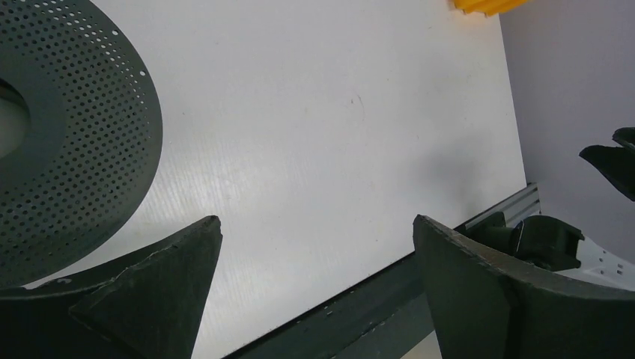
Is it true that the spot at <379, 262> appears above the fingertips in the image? no
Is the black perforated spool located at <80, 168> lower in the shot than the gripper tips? no
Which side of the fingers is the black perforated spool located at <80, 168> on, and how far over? 14.9 cm to the left
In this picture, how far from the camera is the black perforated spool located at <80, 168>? 20.0 cm
